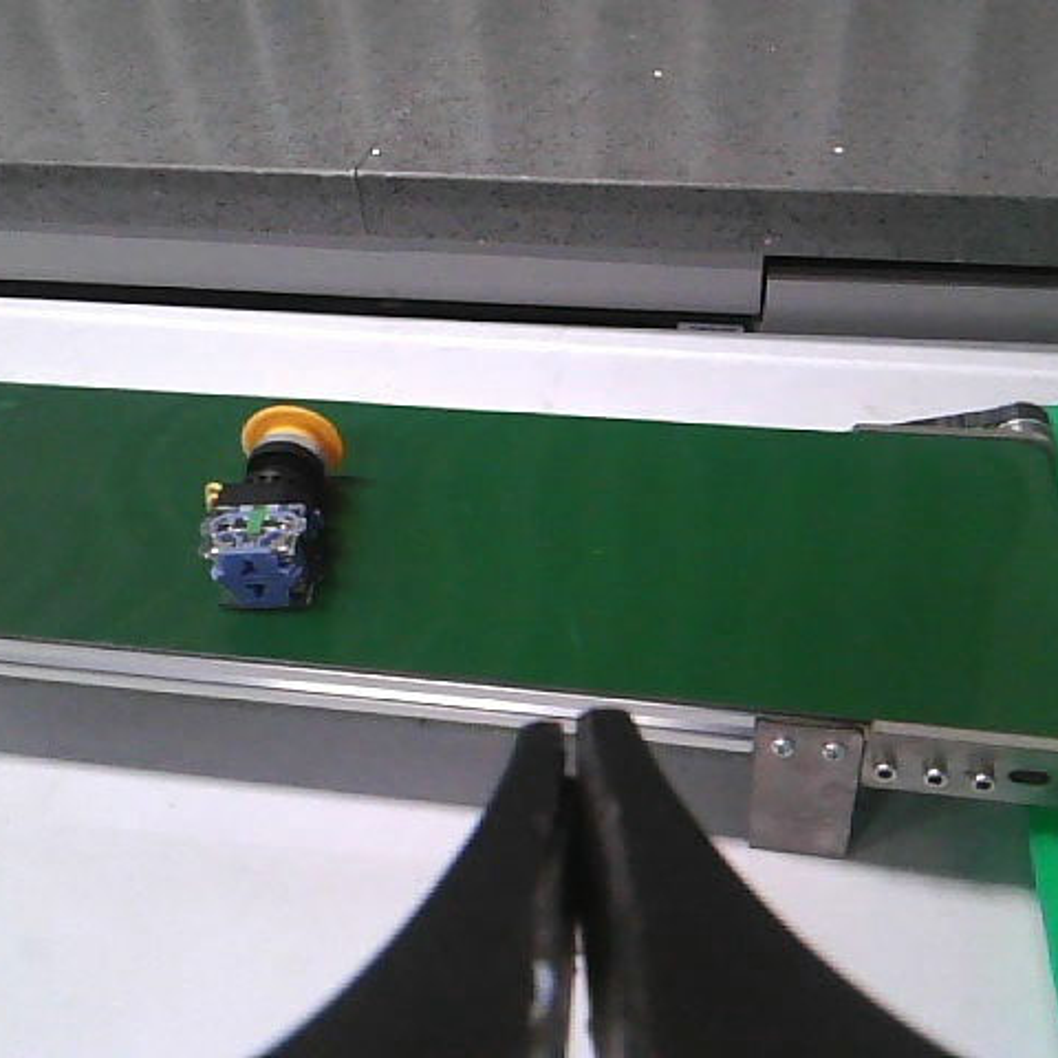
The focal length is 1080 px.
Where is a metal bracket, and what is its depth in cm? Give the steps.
Position in the image: (803, 761)
Edges: (753, 781), (856, 793)
Span in pixels = √((856 - 753)² + (793 - 781)²) = 104 px
Real span ≈ 3.3 cm
Distance = focal length · real span / span in pixels = 1080 · 3.3 / 104 = 34.3 cm
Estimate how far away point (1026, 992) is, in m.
0.34
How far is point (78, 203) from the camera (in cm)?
63.9
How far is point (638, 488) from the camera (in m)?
0.43
